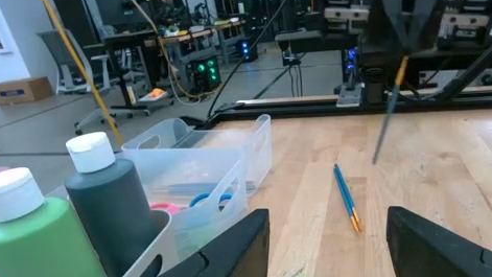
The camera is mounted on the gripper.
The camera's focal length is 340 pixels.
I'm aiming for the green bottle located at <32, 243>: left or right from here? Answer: Left
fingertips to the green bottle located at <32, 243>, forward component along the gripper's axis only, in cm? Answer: 6.7 centimeters
